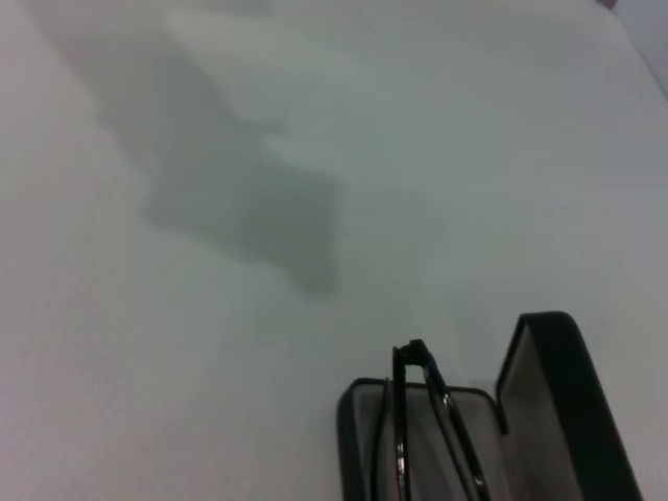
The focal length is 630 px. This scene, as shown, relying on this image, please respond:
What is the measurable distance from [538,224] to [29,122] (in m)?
0.24

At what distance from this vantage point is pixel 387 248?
28.1cm

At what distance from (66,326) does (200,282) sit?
0.158 feet

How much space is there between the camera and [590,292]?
31.7 centimetres

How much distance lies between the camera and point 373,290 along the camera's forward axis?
26.4 cm

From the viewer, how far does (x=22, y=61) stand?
0.882 feet

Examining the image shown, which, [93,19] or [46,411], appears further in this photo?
[93,19]

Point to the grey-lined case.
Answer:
[552, 398]

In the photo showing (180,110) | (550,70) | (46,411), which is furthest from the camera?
(550,70)

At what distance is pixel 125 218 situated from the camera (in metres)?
0.24

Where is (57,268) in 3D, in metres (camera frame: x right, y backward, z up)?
(-0.097, -0.219, -0.006)

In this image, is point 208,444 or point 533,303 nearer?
point 208,444

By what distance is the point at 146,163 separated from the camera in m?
0.26

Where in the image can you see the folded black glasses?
(401,418)

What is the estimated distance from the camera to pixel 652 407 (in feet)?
0.94

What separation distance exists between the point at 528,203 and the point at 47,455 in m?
0.26

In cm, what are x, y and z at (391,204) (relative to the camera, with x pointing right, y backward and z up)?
(2.4, -30.0, 2.3)

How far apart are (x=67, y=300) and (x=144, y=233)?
1.53 inches

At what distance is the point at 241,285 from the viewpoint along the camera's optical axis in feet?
0.79
